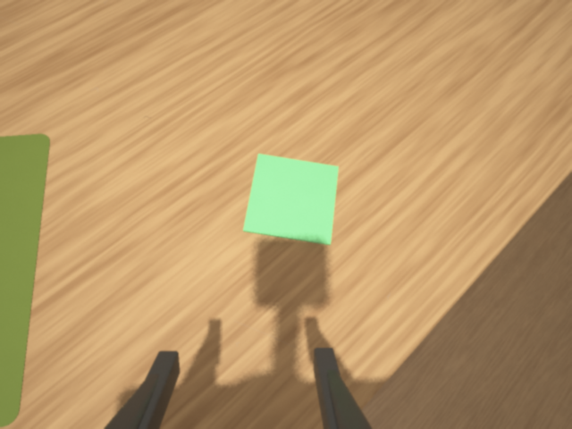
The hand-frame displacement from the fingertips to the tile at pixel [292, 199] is 26 millimeters right, 33 millimeters up and 143 millimeters forward.
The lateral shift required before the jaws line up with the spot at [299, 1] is 40 millimeters right.
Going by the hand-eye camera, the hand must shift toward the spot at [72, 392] down.
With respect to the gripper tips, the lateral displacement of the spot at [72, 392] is 115 millimeters left.
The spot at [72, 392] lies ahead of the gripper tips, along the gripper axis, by 68 millimeters.
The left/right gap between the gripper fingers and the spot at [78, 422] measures 109 millimeters left.
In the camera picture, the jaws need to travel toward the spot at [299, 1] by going up.
